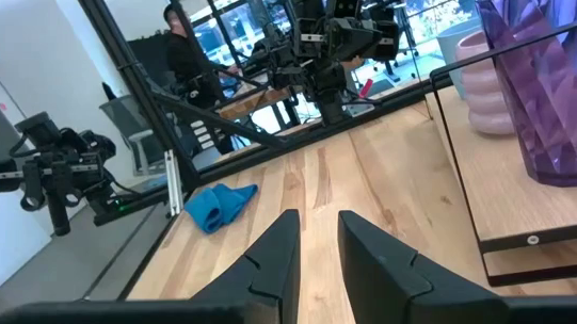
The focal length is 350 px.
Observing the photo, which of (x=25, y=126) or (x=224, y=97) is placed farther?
(x=224, y=97)

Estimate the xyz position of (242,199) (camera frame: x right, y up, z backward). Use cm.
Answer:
(-8.1, -6.7, -61.7)

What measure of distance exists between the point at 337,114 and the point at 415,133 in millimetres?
206

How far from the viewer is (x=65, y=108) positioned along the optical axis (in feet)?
12.385

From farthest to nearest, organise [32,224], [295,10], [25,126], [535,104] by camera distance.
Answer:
[32,224]
[25,126]
[295,10]
[535,104]

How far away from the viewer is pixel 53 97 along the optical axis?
374.1 centimetres

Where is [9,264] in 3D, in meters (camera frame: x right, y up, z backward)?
(-2.709, -0.999, -3.356)

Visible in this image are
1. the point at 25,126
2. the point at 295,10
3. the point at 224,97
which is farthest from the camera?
the point at 224,97

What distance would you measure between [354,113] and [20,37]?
4.185 metres

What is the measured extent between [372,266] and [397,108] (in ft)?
2.331

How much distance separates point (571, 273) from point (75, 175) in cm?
81.3

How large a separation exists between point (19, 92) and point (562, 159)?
15.466 feet

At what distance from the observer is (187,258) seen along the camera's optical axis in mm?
528

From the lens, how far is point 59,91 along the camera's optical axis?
3.718m

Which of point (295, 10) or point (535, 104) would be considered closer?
point (535, 104)

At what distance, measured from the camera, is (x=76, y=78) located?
3.664 metres

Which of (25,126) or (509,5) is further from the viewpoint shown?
(25,126)

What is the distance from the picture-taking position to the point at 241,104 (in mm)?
1738

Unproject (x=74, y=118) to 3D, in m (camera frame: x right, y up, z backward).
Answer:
(-2.343, 0.472, -3.806)

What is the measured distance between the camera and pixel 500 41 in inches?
9.77

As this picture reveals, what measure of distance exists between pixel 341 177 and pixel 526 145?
0.998ft

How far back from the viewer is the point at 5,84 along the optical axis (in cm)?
372.2

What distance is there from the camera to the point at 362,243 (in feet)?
0.274
